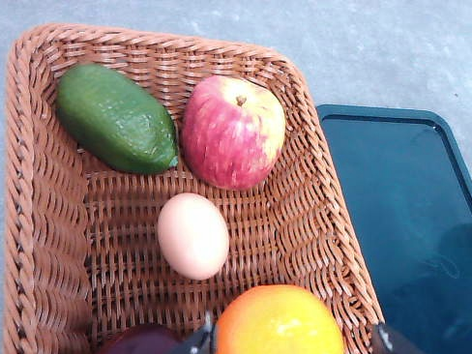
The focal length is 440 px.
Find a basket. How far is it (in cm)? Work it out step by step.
Location: (89, 276)
Endpoints: (6, 242), (358, 246)
Size in the image = √((358 − 6)² + (246 − 242)²) = 352 px
Real size ≈ 19.7 cm
Depth = focal length × real size / size in the image = 440 × 19.7 / 352 = 24.6 cm
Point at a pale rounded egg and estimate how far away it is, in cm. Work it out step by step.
Location: (192, 231)
Endpoints: (192, 193), (192, 279)
Size in the image = 279 − 193 = 86 px
Real size ≈ 5.6 cm
Depth = focal length × real size / size in the image = 440 × 5.6 / 86 = 28.7 cm
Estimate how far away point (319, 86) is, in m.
0.44
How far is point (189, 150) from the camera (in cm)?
29.8
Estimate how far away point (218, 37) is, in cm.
41.9
